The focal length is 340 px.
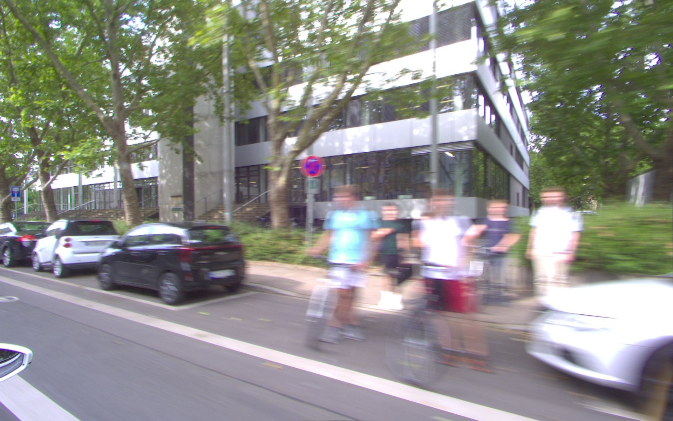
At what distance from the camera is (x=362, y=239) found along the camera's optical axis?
4481mm

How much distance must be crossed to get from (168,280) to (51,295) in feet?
8.64

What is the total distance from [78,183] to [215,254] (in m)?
51.3

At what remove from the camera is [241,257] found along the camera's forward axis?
23.3ft

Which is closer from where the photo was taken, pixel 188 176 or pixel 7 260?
pixel 7 260

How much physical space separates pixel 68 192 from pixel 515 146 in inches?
2314

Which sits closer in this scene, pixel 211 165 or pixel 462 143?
pixel 462 143

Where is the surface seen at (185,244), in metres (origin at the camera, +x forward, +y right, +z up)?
(6.30, -2.77, -0.48)

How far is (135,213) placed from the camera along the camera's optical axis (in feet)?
51.6

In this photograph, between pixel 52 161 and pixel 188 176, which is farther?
pixel 188 176

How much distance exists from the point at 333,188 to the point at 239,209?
7.02 meters

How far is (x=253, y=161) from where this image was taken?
93.9 feet

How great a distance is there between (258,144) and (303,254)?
20313mm

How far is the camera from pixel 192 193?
25.2 m

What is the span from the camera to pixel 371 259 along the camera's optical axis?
14.8ft

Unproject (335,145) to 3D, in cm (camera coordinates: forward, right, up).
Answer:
(2421, -13, 484)

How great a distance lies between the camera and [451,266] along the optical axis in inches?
146

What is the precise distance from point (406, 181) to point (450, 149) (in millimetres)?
10378

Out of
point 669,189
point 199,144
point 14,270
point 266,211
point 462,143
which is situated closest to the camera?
point 14,270

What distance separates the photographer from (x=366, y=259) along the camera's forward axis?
4.43m

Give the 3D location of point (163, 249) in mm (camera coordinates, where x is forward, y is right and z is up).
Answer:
(6409, -3237, -577)

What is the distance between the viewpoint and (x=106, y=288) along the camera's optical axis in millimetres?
7518

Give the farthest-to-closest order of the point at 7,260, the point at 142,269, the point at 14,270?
the point at 7,260 > the point at 14,270 > the point at 142,269
